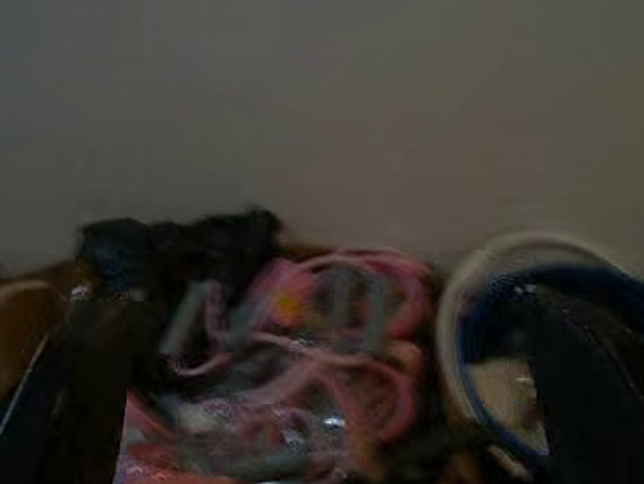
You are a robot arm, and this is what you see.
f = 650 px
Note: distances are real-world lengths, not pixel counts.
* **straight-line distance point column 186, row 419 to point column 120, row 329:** 44.9 centimeters.
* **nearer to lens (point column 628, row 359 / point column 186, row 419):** Point column 628, row 359.
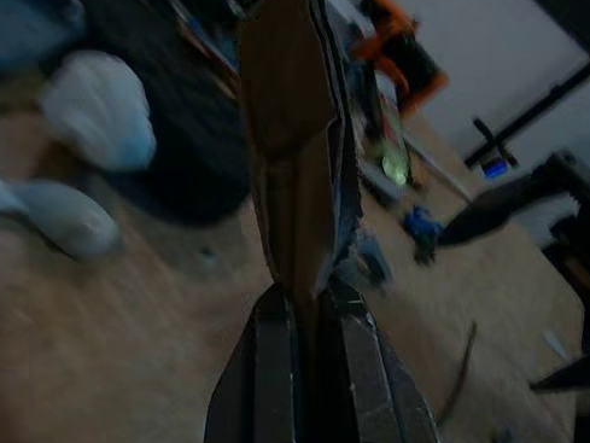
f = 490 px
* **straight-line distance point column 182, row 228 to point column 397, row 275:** 18.4 centimeters.
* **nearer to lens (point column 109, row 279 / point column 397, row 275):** Point column 109, row 279.
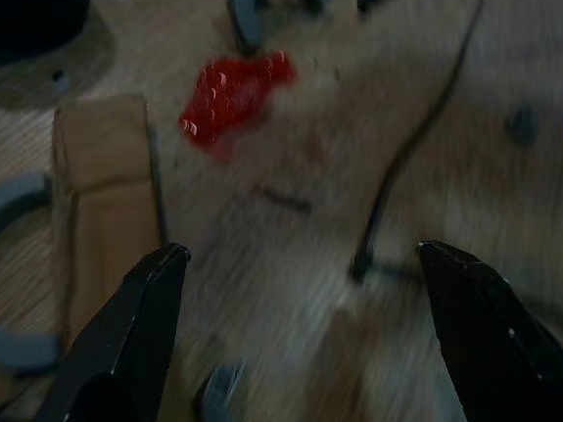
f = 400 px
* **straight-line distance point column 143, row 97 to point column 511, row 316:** 15.6 centimeters.
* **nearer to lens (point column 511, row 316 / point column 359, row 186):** Point column 511, row 316.
